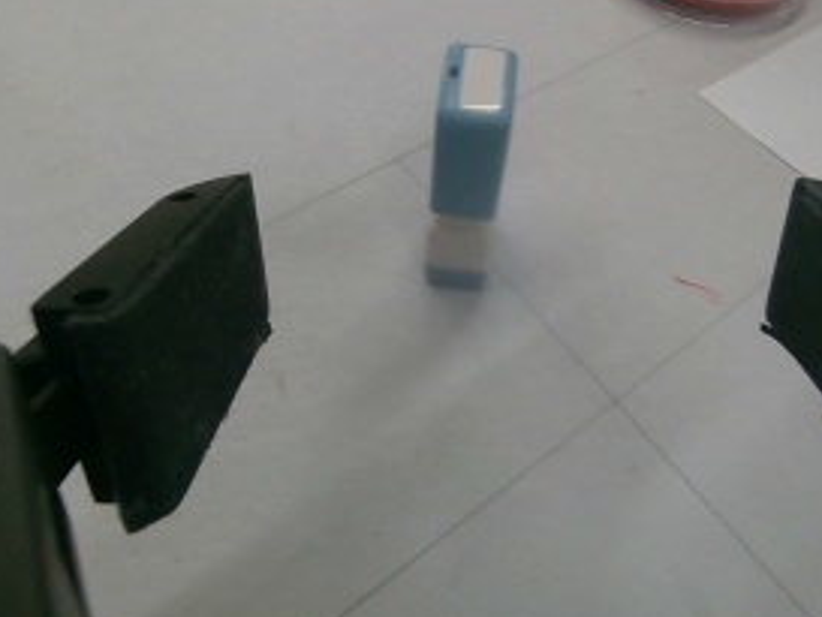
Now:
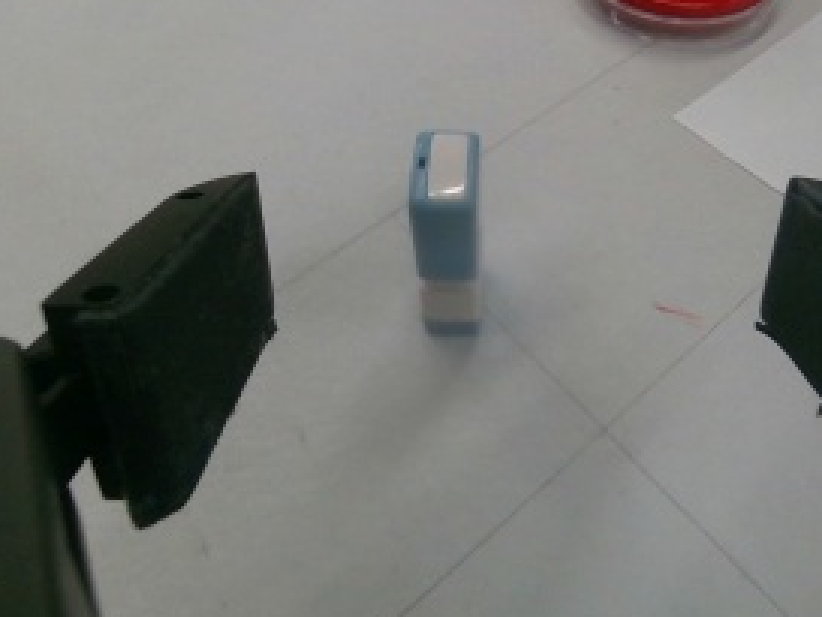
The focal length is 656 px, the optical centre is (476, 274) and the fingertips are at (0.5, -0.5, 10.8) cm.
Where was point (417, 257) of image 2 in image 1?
[433, 185]
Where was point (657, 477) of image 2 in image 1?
[671, 455]
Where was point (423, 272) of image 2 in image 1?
[436, 205]
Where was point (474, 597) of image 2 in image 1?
[463, 571]
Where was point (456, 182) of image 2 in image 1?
[490, 100]
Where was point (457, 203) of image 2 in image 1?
[493, 120]
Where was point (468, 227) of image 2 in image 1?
[499, 153]
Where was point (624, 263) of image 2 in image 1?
[644, 232]
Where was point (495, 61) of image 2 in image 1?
[518, 19]
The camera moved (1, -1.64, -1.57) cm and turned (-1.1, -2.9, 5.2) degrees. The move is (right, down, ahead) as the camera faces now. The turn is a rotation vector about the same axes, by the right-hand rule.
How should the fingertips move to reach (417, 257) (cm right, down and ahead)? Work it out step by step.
Same point in image 1: (433, 185)
Lens distortion: small
Without the rotation = (433, 185) rotated by (1.1, 2.9, -5.2) degrees = (458, 175)
Parallax in y = 175 - 257 = -82 px
Pixels from centre = 175 - 274 = -99 px
Depth = (focal length × move down - pixels from centre × move ahead) / parallax = (656 × (-1.64) - (-99) × (-1.57)) / (-82) = (-1075.84 - 155.43) / (-82) = -1231.27 / (-82) = 15.0 cm
Right of the camera = (x - centre x) × depth / focal length = (417 - 476) × 15.0 / 656 = -1.3 cm
Down from the camera = (y - centre y) × depth / focal length = (257 - 274) × 15.0 / 656 = -0.4 cm
Offset = (right, down, depth) - fingertips = (-1.3, -0.4, 15.0) - (0.5, -0.5, 10.8) = (-1.8, 0.1, 4.2) cm
Between the fingers? no
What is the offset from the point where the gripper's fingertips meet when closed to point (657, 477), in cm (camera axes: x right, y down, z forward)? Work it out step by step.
Same point in image 1: (671, 455)
Lens distortion: small
Without the rotation = (671, 455) rotated by (1.1, 2.9, -5.2) degrees = (722, 424)
Parallax in x = 722 - 657 = 65 px
Pixels from centre = 722 - 476 = 246 px
Depth = (focal length × move right - pixels from centre × move ahead) / parallax = (656 × 1 - 246 × (-1.57)) / 65 = (656 - (-386.22)) / 65 = 1042.22 / 65 = 16.0 cm
Right of the camera = (x - centre x) × depth / focal length = (657 - 476) × 16.0 / 656 = 4.4 cm
Down from the camera = (y - centre y) × depth / focal length = (477 - 274) × 16.0 / 656 = 5.0 cm
Offset = (right, down, depth) - fingertips = (4.4, 5.0, 16.0) - (0.5, -0.5, 10.8) = (3.9, 5.5, 5.2) cm
Between the fingers? no
